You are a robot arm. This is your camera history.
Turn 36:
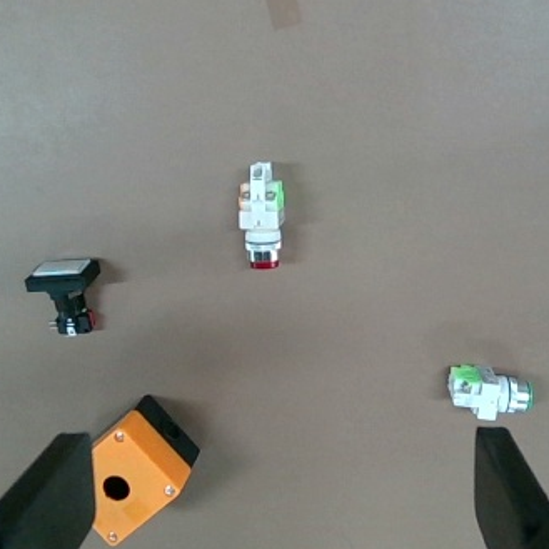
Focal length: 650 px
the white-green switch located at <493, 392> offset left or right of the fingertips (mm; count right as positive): +138
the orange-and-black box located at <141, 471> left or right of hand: left
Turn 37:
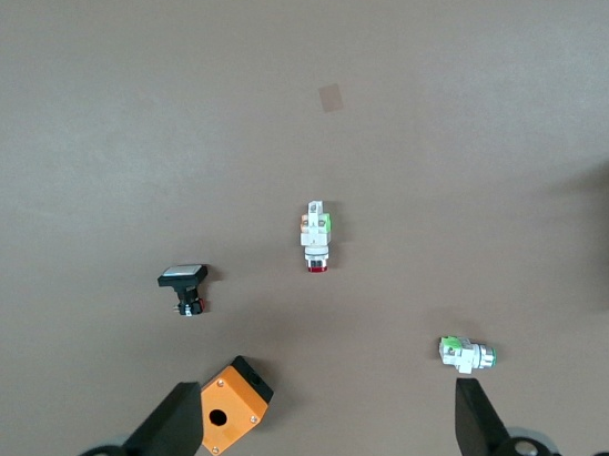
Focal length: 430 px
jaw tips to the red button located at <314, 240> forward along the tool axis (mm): 327
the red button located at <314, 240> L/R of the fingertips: left
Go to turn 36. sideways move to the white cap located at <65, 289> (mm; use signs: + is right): -201
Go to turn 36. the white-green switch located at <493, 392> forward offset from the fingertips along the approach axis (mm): 331
